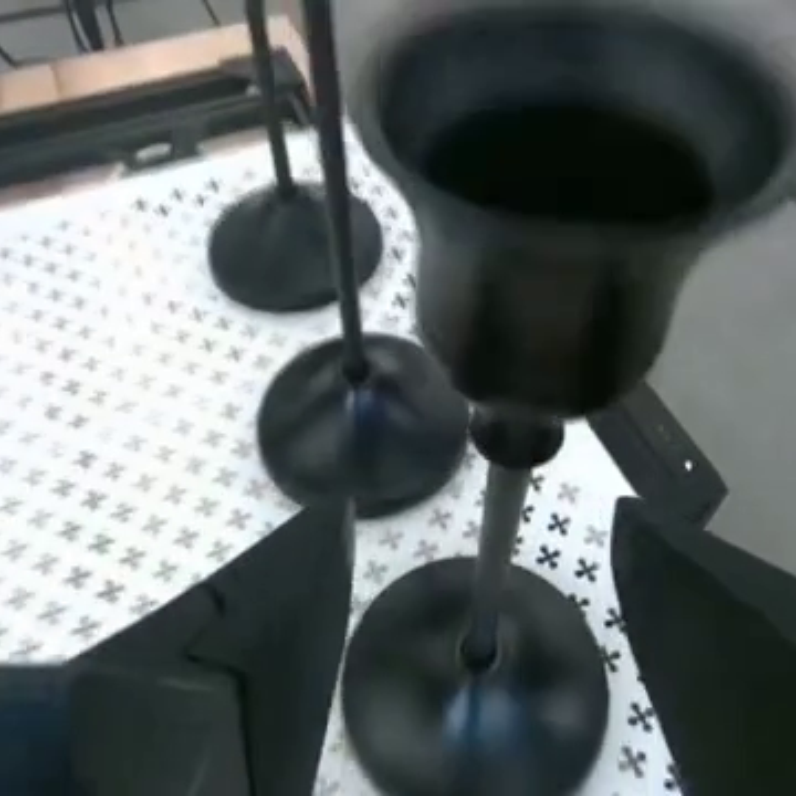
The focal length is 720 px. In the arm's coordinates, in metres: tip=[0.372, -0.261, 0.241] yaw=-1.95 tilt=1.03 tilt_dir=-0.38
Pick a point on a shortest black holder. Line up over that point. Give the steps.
Shortest black holder: at (456, 730)
Spot straight below the gripper: (488, 527)
Offset right in the picture ≈ -0.001 m
Offset up in the picture ≈ -0.010 m
Picture right, in the arm's axes = (cos(yaw), sin(yaw)) = (cos(-1.95), sin(-1.95)) = (-0.370, -0.929)
Picture up, in the arm's axes = (-sin(yaw), cos(yaw)) = (0.929, -0.370)
Move = offset right · picture right + offset up · picture up = -0.001 · (-0.370, -0.929) + (-0.010) · (0.929, -0.370) = (-0.009, 0.005) m
Goal = tip + move = (0.372, -0.261) + (-0.009, 0.005) = (0.363, -0.256) m
Distance to move = √((-0.009)² + 0.005²) = 0.010 m
Lined up to begin with (within 0.02 m)? 0.010 < 0.02, so yes
